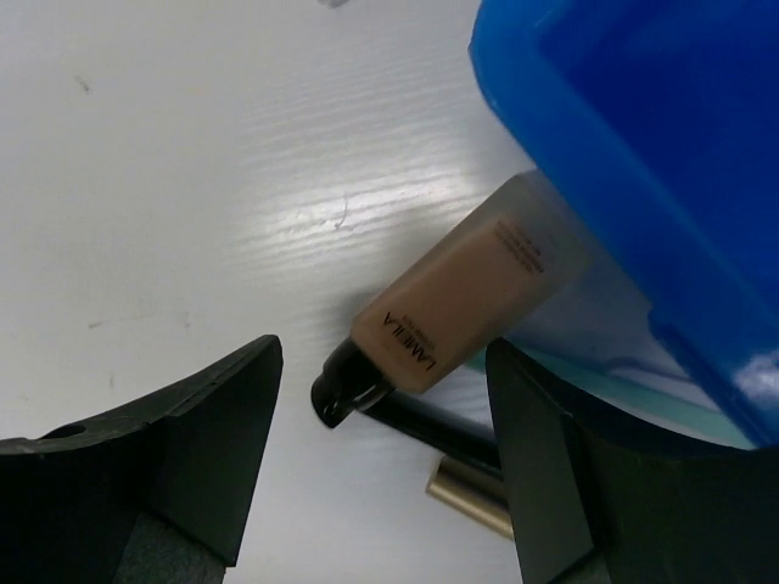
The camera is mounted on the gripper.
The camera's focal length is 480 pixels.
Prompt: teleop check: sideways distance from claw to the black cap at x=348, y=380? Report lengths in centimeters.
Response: 1.1 centimeters left

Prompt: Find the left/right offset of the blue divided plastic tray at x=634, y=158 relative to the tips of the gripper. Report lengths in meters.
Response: 0.041 meters right

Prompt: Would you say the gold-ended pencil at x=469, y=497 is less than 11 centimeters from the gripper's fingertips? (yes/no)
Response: yes

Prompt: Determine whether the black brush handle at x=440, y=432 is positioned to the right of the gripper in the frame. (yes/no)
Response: yes

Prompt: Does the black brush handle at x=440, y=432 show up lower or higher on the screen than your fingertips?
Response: lower

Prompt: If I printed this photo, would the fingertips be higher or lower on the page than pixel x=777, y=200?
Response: lower

